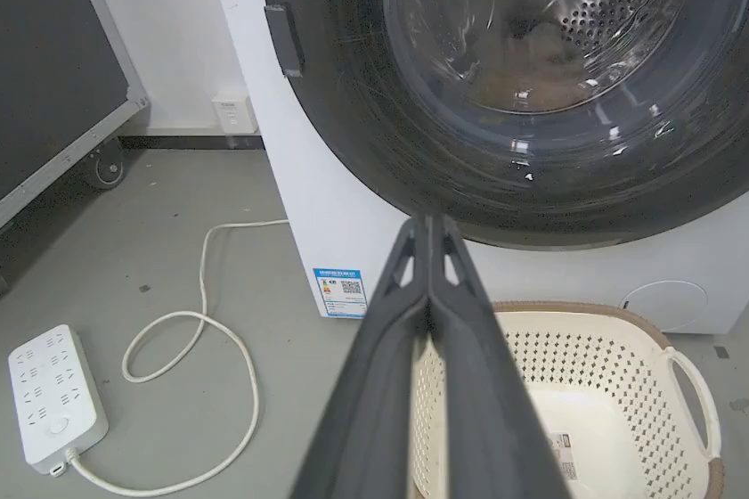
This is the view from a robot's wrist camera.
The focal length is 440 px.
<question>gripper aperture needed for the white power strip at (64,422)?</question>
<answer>11.0 cm</answer>
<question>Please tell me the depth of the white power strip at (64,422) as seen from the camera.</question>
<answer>56.8 cm</answer>
